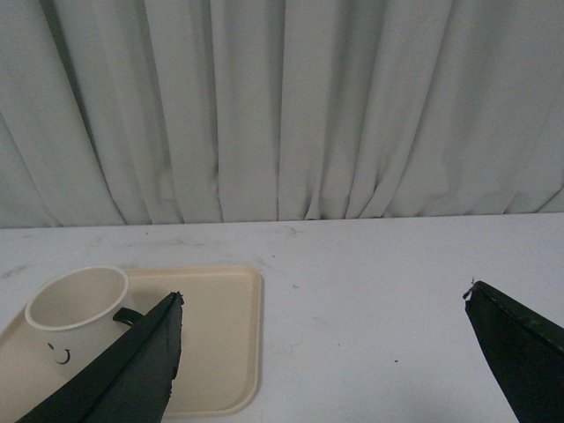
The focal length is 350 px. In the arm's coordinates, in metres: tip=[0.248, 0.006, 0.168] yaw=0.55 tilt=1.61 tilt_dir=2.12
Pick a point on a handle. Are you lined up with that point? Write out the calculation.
Handle: at (124, 314)
Where the gripper would land if lowered vertically: below the picture
Gap right in the picture: about -0.167 m
Gap up in the picture: about 0.177 m
Picture right, in the arm's axes = (cos(yaw), sin(yaw)) = (cos(0.55), sin(0.55)) = (0.853, 0.523)
Picture up, in the arm's axes = (-sin(yaw), cos(yaw)) = (-0.523, 0.853)
Move = gap right * picture right + gap up * picture up = -0.167 * (0.853, 0.523) + 0.177 * (-0.523, 0.853) = (-0.235, 0.064) m
New position = tip + move = (0.248, 0.006) + (-0.235, 0.064) = (0.013, 0.070) m
Distance to move = sqrt((-0.235)^2 + 0.064^2) = 0.244 m
Lined up (within 0.02 m)? 0.244 >= 0.02, so no
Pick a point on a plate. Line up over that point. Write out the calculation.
Plate: at (221, 353)
Where the gripper would land if lowered vertically: below the picture
Gap right in the picture: about -0.085 m
Gap up in the picture: about 0.199 m
Picture right, in the arm's axes = (cos(yaw), sin(yaw)) = (cos(0.55), sin(0.55)) = (0.853, 0.523)
Picture up, in the arm's axes = (-sin(yaw), cos(yaw)) = (-0.523, 0.853)
Move = gap right * picture right + gap up * picture up = -0.085 * (0.853, 0.523) + 0.199 * (-0.523, 0.853) = (-0.177, 0.125) m
New position = tip + move = (0.248, 0.006) + (-0.177, 0.125) = (0.071, 0.131) m
Distance to move = sqrt((-0.177)^2 + 0.125^2) = 0.217 m
Lined up before moving (within 0.02 m)? 0.217 >= 0.02, so no
